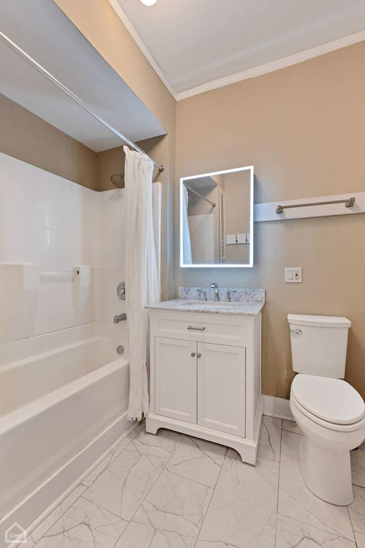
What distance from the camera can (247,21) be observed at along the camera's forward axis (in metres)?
1.46

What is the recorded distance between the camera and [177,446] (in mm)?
1478

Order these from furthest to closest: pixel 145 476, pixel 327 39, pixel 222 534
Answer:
pixel 327 39 > pixel 145 476 > pixel 222 534

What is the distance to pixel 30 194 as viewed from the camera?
1.73 m

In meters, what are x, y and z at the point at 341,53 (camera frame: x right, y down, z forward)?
(1.06, -1.47, 1.55)

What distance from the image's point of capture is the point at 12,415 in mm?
994

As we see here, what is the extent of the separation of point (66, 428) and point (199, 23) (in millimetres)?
2479

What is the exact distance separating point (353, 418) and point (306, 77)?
2121mm

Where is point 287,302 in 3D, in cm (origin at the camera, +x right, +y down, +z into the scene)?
(77, 21, 171)

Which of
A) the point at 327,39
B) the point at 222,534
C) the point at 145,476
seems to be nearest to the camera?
the point at 222,534

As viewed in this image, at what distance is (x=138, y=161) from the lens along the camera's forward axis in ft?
5.51

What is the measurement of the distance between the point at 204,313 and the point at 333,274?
94 centimetres

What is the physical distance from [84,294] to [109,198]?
0.96 metres

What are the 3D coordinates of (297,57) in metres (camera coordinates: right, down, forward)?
(0.82, -1.54, 1.65)

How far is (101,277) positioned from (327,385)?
1992 mm

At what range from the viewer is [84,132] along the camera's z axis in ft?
6.66

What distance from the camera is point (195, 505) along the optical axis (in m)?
1.10

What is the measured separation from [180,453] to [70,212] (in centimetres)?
200

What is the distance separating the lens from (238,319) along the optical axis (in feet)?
4.49

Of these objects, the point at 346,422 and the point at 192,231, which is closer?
the point at 346,422

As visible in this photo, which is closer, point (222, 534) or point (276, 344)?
point (222, 534)

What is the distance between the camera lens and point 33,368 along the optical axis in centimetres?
167

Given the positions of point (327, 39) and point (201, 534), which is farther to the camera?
point (327, 39)
